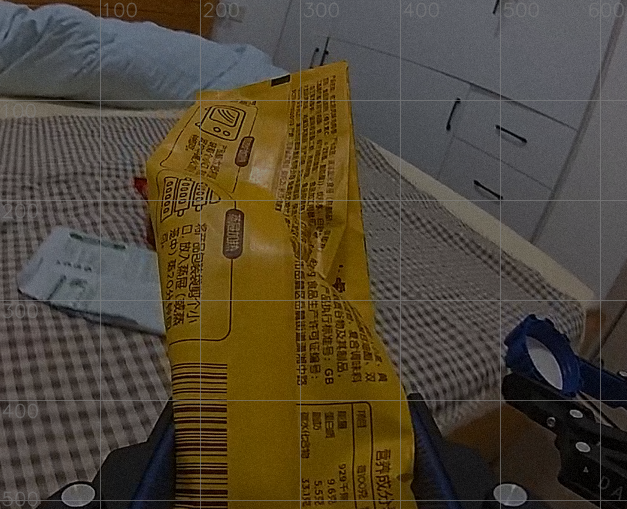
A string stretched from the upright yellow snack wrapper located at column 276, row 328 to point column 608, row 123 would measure one hundred thirty-seven centimetres.
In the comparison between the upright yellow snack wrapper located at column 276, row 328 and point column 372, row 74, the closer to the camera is the upright yellow snack wrapper located at column 276, row 328.
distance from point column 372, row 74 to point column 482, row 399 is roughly one hundred sixty-five centimetres
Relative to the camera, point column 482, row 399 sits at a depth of forty-four centimetres.
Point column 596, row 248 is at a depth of one hundred sixteen centimetres.
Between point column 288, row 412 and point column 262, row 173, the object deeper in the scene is point column 262, row 173.
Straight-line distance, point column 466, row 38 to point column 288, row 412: one hundred sixty-four centimetres.
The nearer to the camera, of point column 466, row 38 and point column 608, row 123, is point column 608, row 123.
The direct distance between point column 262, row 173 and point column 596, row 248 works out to one hundred thirty-three centimetres.
